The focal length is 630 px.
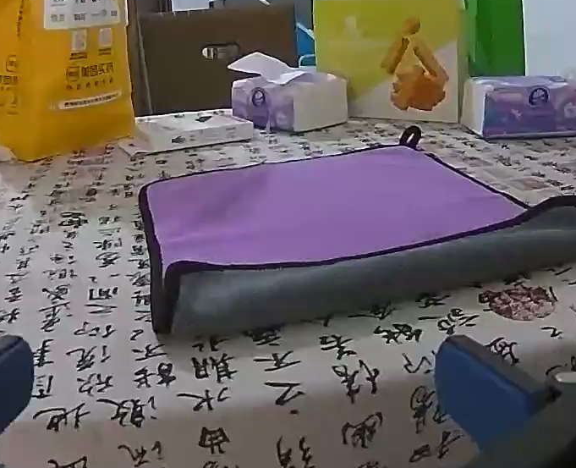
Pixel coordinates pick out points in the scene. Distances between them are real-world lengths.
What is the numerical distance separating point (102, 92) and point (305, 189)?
0.37 m

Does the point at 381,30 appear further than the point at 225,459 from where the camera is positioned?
Yes

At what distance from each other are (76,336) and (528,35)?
1.39 metres

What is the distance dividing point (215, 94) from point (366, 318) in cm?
129.9

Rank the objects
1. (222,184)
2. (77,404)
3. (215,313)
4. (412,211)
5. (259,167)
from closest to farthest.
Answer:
(77,404)
(215,313)
(412,211)
(222,184)
(259,167)

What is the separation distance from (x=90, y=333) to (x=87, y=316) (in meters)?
0.02

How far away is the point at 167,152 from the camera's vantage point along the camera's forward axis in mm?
734

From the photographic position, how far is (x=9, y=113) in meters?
0.74

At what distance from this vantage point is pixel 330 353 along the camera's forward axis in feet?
1.01

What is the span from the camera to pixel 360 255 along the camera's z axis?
0.41m

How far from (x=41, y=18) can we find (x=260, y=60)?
293 mm

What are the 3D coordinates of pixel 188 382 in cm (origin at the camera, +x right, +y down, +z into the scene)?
(-4.5, 6.9, 28.5)

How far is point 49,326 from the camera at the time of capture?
0.34 meters

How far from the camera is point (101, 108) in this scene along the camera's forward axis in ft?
2.58

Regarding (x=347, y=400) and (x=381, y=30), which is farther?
(x=381, y=30)

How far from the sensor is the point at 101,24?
74.4cm

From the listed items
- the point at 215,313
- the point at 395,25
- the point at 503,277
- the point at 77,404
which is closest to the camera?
the point at 77,404

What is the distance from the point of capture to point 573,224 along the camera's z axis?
38.8 cm

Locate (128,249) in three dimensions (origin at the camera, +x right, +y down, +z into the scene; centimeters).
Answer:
(-11.5, 1.2, 44.9)

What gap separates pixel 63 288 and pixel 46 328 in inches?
2.01

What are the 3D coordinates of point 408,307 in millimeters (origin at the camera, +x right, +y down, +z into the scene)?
(67, 41, 347)

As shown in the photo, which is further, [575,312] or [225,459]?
[575,312]

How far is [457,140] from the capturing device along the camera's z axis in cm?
73.3
